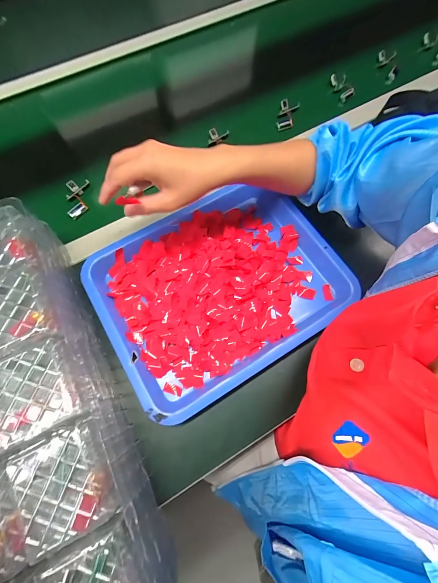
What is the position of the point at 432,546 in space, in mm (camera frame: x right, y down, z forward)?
(89, 106, 112)

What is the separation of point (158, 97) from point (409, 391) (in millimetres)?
1397

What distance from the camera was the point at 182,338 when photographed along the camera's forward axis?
0.368 meters

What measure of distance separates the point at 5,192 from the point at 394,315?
1.507 m

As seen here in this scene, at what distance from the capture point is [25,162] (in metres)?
1.099

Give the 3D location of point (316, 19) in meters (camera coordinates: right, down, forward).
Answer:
(0.266, -0.746, 0.736)

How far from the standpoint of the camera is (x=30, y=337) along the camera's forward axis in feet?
0.882

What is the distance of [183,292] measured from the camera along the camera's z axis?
0.382 meters

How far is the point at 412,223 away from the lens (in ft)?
0.888

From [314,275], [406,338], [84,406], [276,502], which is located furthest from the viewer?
[314,275]

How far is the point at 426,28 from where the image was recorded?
2.045 feet

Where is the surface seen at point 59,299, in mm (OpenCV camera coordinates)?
(-189, 9, 317)

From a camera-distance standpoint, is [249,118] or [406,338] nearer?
[406,338]

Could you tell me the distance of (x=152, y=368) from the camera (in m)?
0.361

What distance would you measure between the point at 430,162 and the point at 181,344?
33.0cm

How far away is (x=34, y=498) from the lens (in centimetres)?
22.7

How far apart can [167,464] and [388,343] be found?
0.955ft

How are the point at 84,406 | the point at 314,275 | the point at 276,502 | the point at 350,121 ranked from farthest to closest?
the point at 350,121, the point at 314,275, the point at 276,502, the point at 84,406

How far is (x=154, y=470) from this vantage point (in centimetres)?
33.0

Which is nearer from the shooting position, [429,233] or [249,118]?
[429,233]

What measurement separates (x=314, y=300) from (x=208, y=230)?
19.3cm

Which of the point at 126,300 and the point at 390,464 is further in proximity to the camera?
the point at 126,300

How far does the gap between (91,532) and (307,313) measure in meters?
0.331
